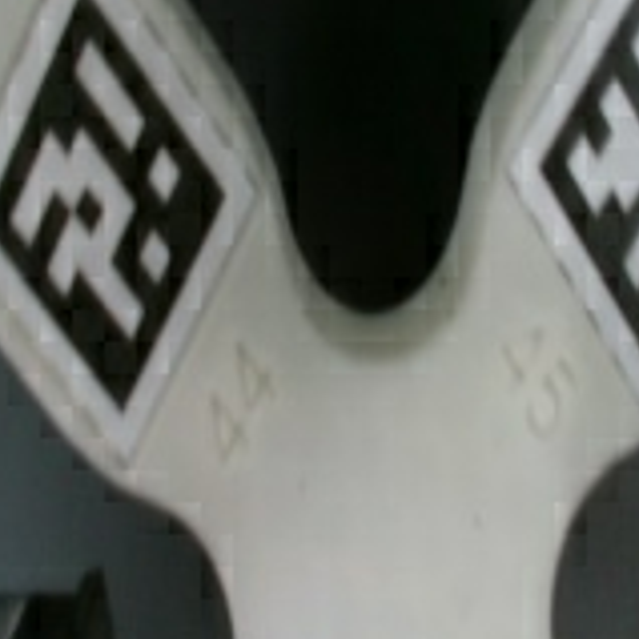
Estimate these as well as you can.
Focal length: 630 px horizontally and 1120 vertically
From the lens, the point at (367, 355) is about 7.6 cm away.
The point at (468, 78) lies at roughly 11.1 cm from the camera.
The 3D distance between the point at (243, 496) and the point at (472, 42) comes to 6.2 cm.
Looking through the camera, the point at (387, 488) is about 7.8 cm away.
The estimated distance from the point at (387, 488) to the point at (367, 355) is 1.0 cm.
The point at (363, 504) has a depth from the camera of 7.8 cm.
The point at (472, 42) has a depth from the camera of 11.0 cm.
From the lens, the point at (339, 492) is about 7.8 cm away.
